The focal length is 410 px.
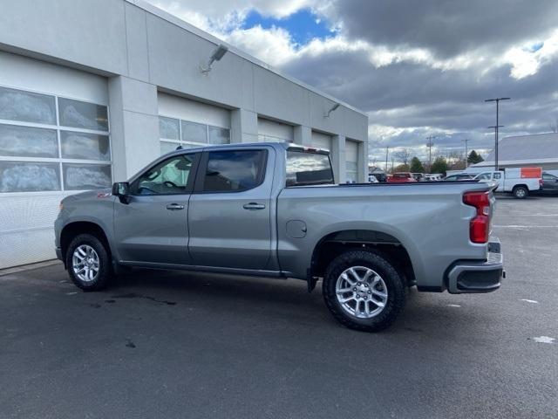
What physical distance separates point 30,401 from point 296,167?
11.4 feet

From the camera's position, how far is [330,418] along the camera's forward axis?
9.18ft

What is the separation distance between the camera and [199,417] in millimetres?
2809

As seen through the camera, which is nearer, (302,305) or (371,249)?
(371,249)

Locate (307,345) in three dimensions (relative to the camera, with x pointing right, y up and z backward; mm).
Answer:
(274, -1312, -3992)

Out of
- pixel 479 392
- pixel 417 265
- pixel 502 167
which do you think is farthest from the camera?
pixel 502 167

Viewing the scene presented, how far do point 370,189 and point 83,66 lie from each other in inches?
290

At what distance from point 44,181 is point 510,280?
881 centimetres

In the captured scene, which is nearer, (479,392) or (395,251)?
(479,392)

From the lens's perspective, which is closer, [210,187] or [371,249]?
[371,249]

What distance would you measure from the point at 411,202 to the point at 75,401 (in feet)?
10.8

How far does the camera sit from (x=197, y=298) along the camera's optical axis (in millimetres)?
5609

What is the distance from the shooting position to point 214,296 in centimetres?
568

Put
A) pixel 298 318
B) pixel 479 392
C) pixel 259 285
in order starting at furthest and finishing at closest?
pixel 259 285
pixel 298 318
pixel 479 392

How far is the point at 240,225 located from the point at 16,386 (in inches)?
100

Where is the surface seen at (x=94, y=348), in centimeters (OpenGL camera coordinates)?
(-176, -133, -394)

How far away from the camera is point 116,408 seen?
2.92m

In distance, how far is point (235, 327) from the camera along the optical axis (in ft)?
14.7

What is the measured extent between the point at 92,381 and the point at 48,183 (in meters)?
6.52

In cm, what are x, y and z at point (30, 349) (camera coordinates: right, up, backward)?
(-238, -134, -395)

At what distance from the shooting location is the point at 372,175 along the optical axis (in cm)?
3500

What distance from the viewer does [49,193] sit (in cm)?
850

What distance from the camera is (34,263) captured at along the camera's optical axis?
27.0 feet
